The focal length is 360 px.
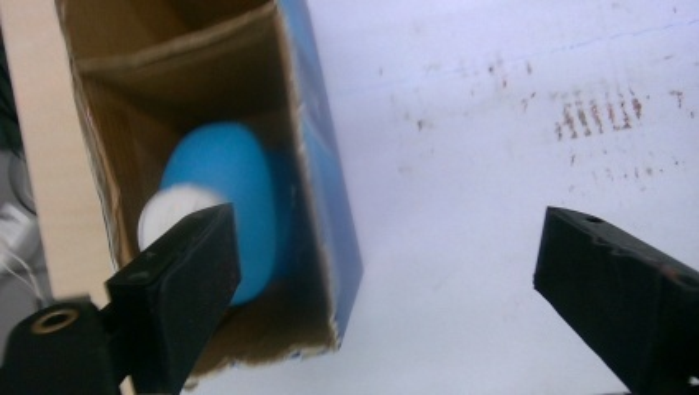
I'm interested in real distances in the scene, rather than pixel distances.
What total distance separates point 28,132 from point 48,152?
2.9 centimetres

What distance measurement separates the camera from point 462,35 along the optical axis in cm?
30.7

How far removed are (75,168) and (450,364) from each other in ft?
1.332

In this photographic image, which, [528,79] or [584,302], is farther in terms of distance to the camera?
[528,79]

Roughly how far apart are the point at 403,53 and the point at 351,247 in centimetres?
17.4

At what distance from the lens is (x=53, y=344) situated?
0.054 m

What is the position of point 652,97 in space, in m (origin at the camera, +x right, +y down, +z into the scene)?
(0.253, -0.084, 0.297)

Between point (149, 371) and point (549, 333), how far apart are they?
33.3cm

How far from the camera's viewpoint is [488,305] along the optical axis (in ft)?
1.021

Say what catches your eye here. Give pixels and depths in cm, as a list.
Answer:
- white cap (168, 211): 11.3 cm

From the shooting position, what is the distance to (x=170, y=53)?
16.1cm

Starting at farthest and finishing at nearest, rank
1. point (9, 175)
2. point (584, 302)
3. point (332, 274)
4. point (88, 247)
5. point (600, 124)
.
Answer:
point (9, 175), point (88, 247), point (600, 124), point (332, 274), point (584, 302)

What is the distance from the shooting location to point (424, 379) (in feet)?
1.039

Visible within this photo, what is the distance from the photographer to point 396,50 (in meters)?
0.311

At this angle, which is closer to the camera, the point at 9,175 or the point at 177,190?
the point at 177,190

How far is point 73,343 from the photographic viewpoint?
0.179 ft

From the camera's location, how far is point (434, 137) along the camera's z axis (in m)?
0.311

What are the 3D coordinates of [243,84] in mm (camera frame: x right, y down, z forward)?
(-67, -72, 225)
